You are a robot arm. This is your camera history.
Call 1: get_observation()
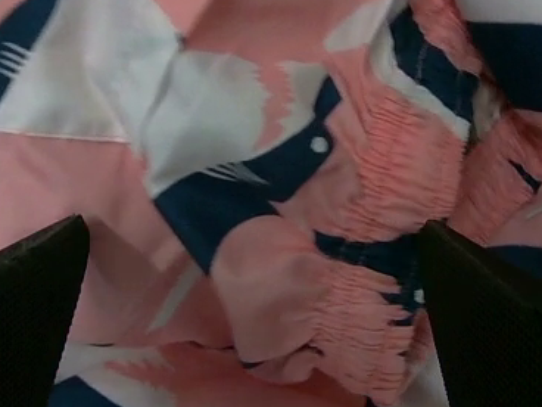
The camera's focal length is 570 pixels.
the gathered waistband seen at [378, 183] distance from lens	140 millimetres
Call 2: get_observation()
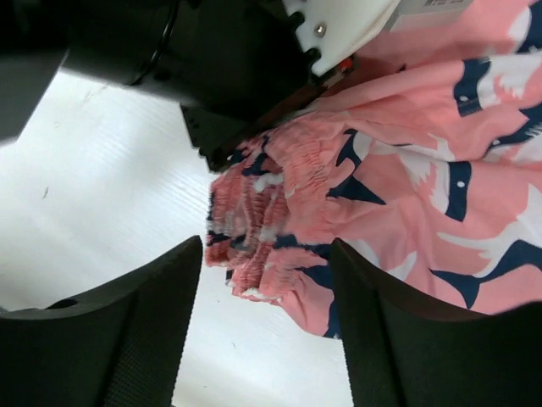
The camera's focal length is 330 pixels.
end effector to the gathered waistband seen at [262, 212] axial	55 millimetres
